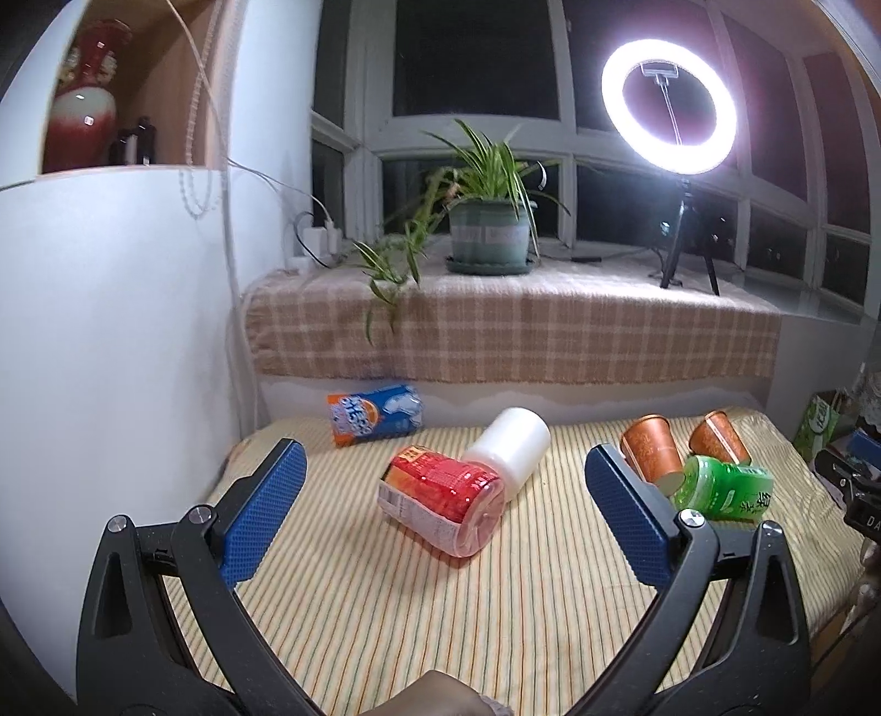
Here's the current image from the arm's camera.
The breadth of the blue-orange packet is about 6 centimetres.
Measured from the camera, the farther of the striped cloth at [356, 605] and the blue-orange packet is the blue-orange packet.
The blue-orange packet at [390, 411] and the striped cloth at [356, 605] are 25 centimetres apart.
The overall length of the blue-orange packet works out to 12 centimetres.
